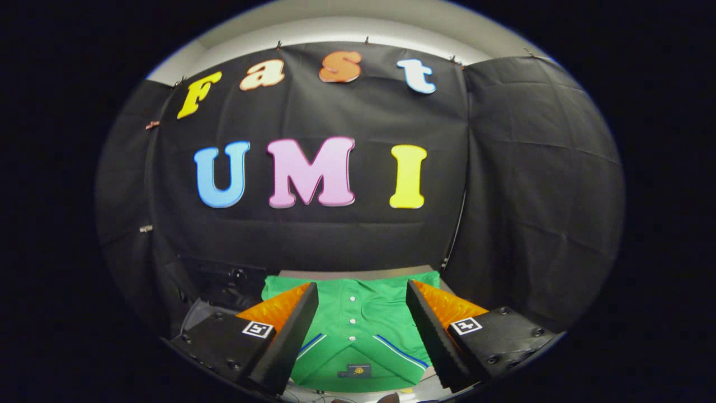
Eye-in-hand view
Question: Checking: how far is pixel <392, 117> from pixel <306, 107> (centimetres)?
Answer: approx 37.1 centimetres

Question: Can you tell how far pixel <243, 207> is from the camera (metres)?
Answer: The depth is 0.661 metres.

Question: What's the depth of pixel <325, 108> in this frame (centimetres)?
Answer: That's 64.6 centimetres.

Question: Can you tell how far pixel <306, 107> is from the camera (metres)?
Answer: Its depth is about 0.631 metres.

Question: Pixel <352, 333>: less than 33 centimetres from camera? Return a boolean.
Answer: True

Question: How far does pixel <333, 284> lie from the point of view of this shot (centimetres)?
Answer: Depth: 31.1 centimetres.

